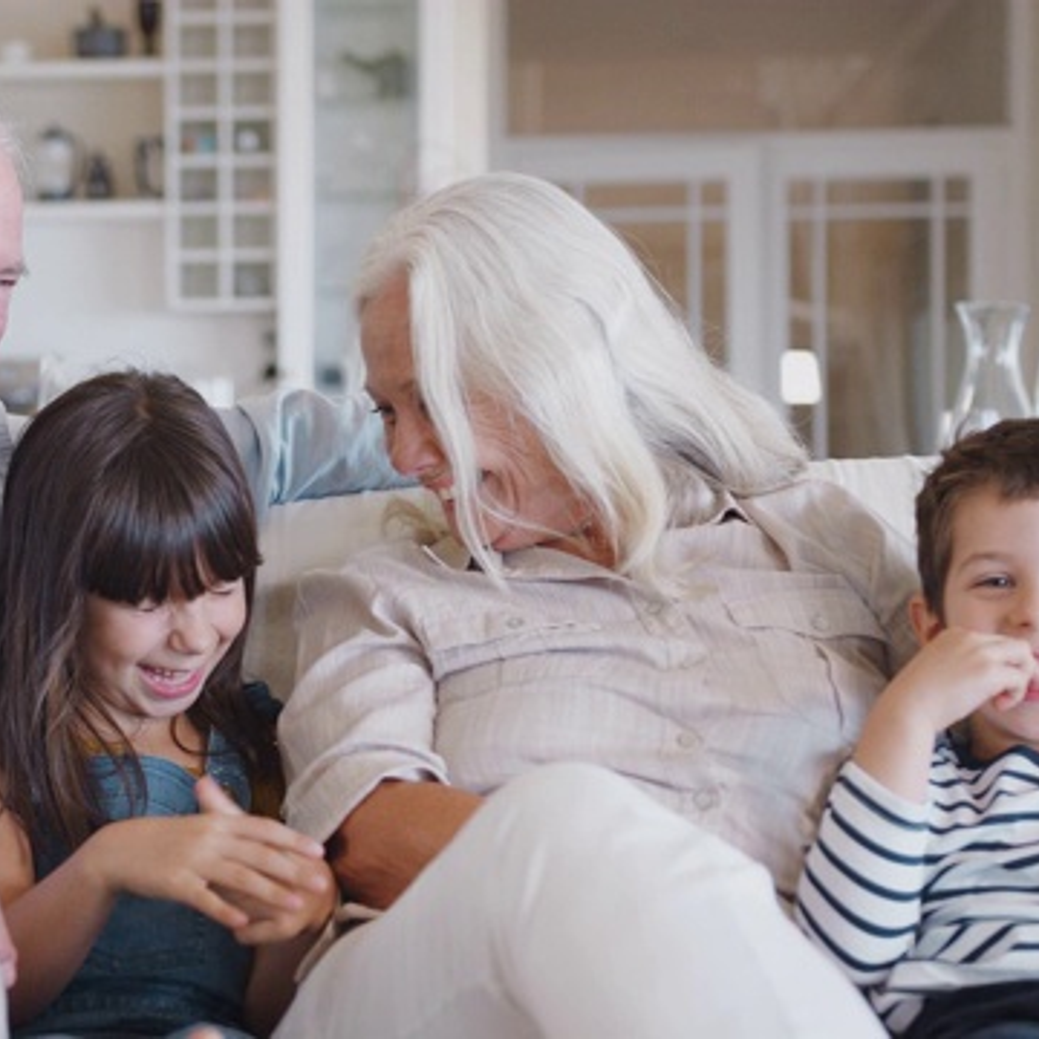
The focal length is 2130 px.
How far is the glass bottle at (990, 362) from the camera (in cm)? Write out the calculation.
Opposite edges: (983, 300), (978, 431)
Real span ≈ 15.0 cm
Apparent span = √((983 - 978)² + (431 - 300)²) = 131 px
Distance from the camera = focal length × real span / apparent span = 2130 × 15.0 / 131 = 243.9 cm
